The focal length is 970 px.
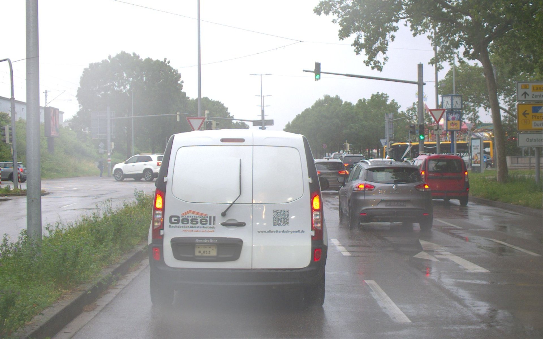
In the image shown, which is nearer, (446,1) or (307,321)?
(307,321)

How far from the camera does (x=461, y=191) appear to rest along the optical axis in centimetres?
3003

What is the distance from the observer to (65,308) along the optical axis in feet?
27.9

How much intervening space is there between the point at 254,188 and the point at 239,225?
365mm

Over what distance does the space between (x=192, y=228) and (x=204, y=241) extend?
16 cm

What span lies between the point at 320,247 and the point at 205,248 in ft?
3.47

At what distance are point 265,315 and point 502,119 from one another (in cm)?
3045

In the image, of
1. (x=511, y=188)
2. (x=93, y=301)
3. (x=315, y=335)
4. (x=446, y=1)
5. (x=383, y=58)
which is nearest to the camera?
(x=315, y=335)

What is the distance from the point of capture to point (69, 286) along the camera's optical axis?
9661 mm

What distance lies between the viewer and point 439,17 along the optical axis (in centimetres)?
4072

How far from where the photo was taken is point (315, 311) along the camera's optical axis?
29.3 ft

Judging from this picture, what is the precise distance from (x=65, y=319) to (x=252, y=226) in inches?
73.3

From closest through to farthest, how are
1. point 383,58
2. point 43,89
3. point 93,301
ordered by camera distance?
point 93,301, point 43,89, point 383,58

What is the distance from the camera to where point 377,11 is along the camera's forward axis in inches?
1516

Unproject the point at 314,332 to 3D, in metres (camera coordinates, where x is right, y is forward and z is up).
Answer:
(0.40, 8.62, -1.47)

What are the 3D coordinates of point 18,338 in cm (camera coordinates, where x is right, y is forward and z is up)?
(-180, 693, -123)

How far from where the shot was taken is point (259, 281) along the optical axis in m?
8.78

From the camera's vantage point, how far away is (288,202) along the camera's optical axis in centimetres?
887

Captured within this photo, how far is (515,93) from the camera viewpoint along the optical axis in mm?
33563

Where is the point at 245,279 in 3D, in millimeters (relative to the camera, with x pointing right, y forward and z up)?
(-217, 8792, -1024)

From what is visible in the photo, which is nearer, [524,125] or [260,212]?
[260,212]

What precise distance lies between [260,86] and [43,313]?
118 inches

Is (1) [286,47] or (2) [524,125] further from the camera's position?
(2) [524,125]
